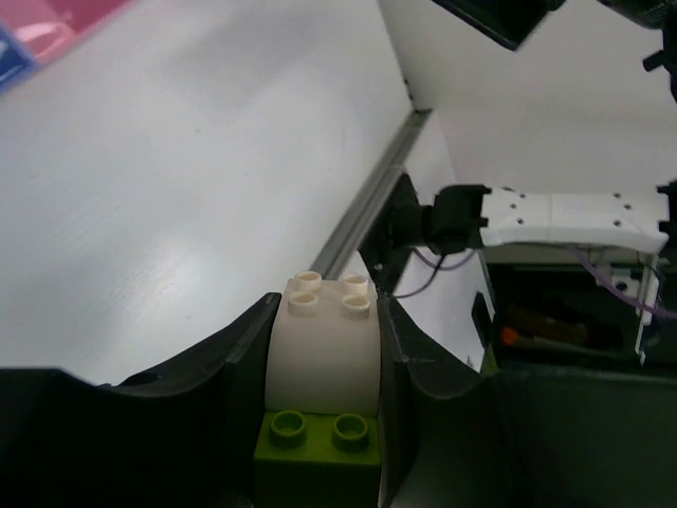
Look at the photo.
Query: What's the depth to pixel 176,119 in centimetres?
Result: Roughly 34.3 centimeters from the viewpoint.
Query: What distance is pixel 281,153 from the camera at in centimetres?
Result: Pixel 281,153 sits about 44.8 centimeters away.
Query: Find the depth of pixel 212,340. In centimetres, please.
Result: That's 10.1 centimeters.
